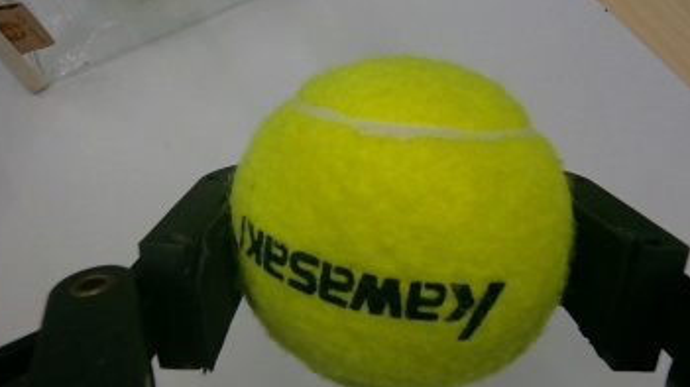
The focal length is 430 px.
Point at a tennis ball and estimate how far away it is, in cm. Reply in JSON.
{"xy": [403, 215], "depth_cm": 6.2}
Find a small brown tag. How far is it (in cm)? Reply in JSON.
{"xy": [12, 18], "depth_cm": 21.3}
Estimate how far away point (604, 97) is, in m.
0.271
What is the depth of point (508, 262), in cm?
6.4
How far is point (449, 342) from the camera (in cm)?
6.5
